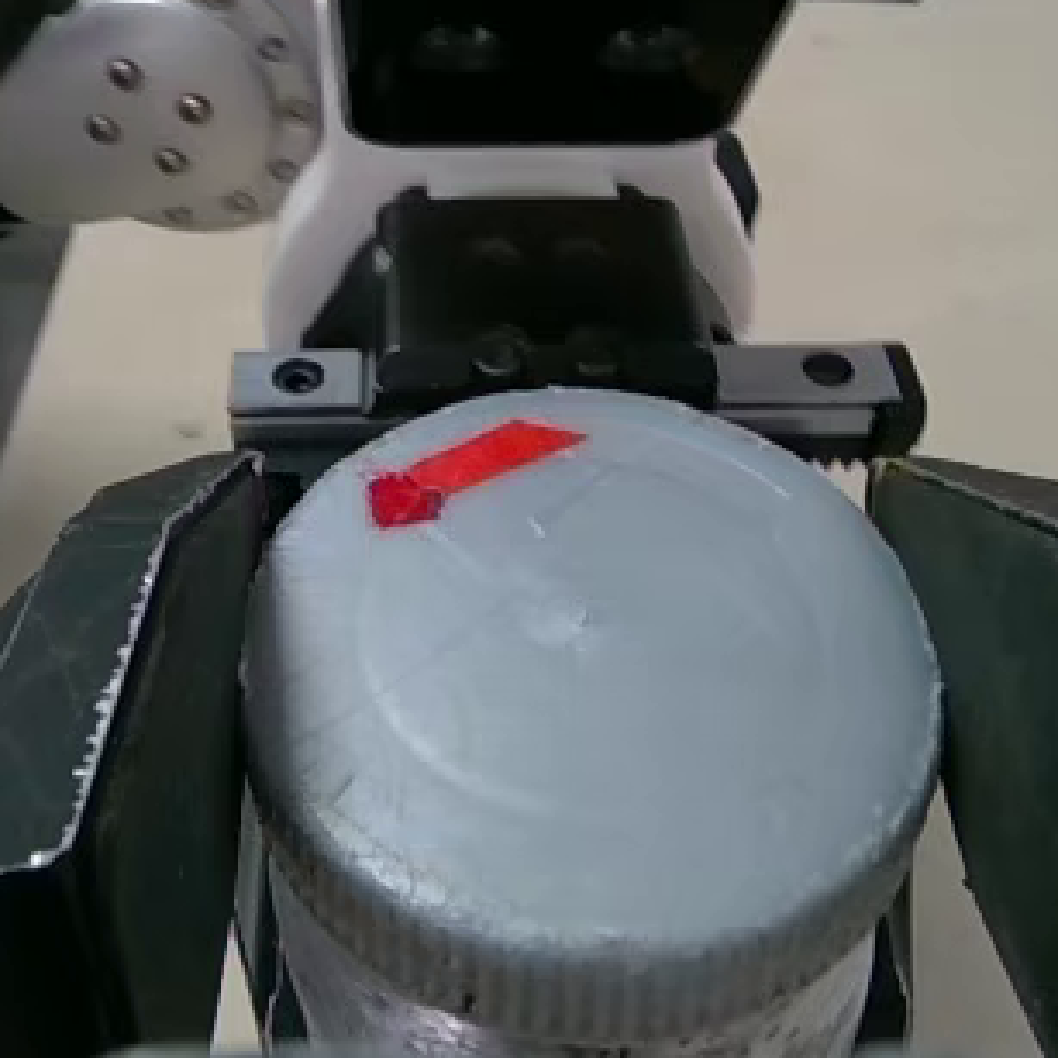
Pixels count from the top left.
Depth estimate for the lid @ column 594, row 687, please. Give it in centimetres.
8.5cm or so.
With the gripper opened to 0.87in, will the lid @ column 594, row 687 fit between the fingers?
nope
